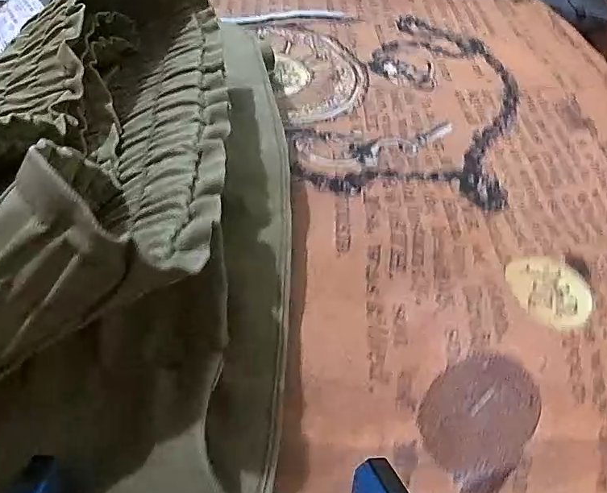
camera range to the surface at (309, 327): 153 mm
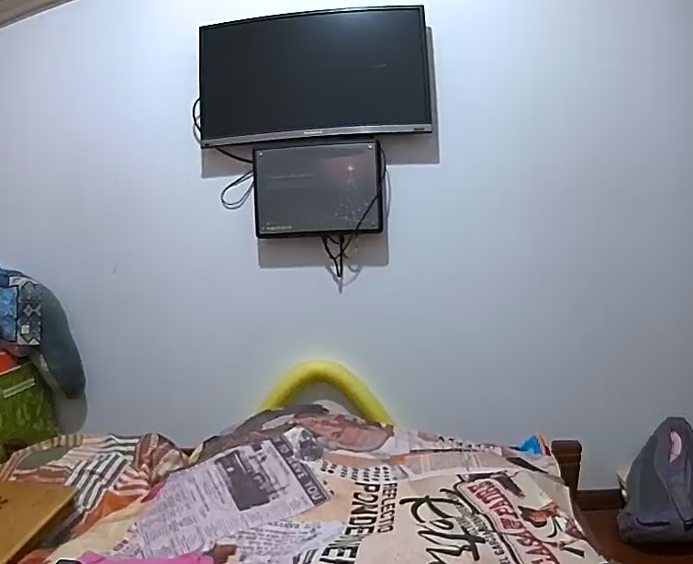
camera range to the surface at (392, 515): 793 mm
